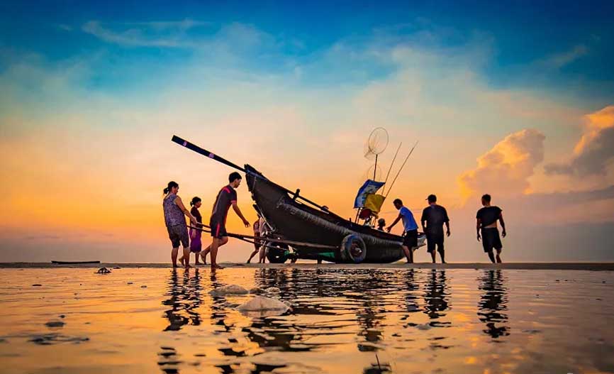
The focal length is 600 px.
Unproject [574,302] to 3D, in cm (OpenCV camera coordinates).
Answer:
(241, 104, 536)

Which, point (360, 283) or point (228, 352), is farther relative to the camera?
point (360, 283)

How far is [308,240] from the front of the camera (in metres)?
18.5

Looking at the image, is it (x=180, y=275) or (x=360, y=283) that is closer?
(x=360, y=283)

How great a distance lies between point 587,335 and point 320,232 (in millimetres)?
15233

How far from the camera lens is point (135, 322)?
3912mm

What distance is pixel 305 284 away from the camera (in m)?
8.19

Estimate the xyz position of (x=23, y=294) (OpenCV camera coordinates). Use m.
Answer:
(-3.09, 1.18, 6.52)

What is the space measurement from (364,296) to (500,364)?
349 cm

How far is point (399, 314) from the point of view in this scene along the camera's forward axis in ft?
14.0

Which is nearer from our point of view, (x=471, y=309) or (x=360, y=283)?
(x=471, y=309)

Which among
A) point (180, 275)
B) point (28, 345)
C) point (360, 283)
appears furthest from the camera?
point (180, 275)

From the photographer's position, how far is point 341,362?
8.30 feet

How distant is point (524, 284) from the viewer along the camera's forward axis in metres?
8.16

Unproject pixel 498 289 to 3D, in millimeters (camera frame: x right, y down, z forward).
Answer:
(2281, 1219, 7121)

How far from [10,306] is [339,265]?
11.7 m

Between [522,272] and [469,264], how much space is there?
257 cm

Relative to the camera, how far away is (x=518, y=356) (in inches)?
104

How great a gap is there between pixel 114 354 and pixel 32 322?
1.51m

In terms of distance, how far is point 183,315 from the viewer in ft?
14.0

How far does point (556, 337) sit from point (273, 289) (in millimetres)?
3918

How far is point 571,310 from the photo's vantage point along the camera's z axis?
4.67m

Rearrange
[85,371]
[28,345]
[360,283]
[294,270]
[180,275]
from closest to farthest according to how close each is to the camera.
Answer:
[85,371] < [28,345] < [360,283] < [180,275] < [294,270]
